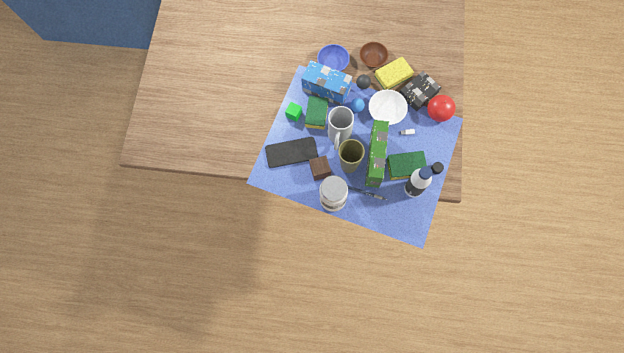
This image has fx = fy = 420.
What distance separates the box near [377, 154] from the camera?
Approximately 108.3 cm
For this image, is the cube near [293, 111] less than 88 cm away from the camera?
No
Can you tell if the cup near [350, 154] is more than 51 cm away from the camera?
Yes
